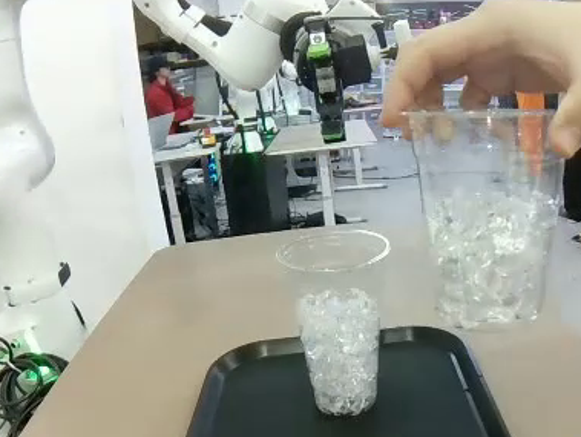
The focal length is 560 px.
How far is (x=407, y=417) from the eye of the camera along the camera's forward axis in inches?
16.90

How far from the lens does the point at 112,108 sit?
1.84 meters

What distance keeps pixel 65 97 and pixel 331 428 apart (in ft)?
5.62

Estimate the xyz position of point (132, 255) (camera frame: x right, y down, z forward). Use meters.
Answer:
(-0.579, 0.123, 1.992)

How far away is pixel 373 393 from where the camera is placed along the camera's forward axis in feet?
1.48

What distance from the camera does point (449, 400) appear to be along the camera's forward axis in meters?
0.44

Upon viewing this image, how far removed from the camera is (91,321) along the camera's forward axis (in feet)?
6.66

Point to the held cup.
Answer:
[488, 233]

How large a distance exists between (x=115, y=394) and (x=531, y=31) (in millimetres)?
500

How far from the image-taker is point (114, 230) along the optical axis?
196.2 cm

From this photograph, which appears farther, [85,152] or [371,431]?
[85,152]

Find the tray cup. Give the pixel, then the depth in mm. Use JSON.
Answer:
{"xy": [339, 324], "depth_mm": 425}

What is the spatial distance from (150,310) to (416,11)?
5.54 meters

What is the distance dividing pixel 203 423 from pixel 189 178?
344.9 cm

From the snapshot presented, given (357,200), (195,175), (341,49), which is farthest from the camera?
(357,200)

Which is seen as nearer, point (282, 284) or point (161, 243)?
point (282, 284)

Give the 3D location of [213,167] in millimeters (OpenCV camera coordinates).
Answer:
(-505, -337, 3648)

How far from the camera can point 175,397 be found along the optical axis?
51.9 centimetres

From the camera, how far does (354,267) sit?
41.8 centimetres
